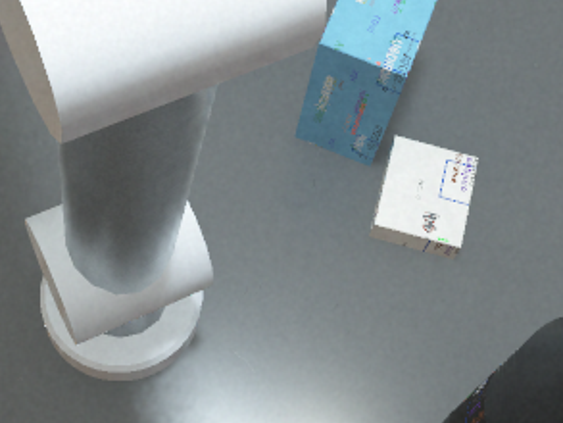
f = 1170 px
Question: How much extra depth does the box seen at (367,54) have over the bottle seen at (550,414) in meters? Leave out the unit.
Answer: 0.176

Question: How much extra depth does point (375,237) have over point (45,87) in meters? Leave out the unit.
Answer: 0.580

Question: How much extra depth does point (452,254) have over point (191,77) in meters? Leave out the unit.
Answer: 0.561

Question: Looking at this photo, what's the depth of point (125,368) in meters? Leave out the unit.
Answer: 0.885

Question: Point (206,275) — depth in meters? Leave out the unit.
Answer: 0.814

